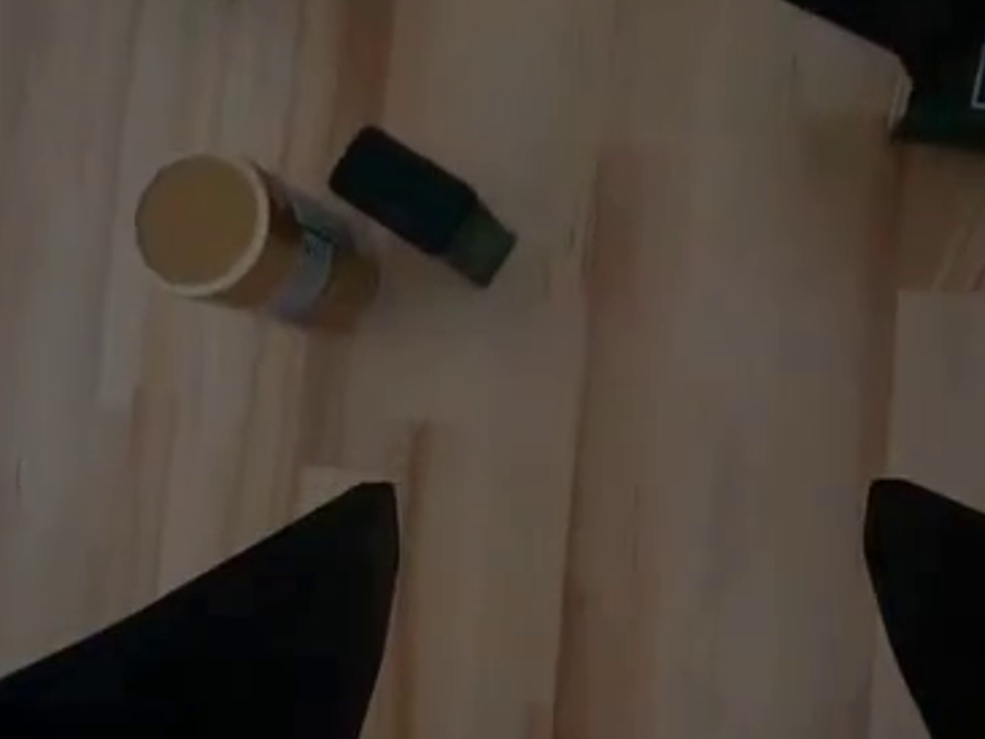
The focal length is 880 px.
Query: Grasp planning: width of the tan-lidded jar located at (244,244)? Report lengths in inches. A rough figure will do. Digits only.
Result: 2
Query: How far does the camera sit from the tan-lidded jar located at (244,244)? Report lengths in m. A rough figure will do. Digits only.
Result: 0.32
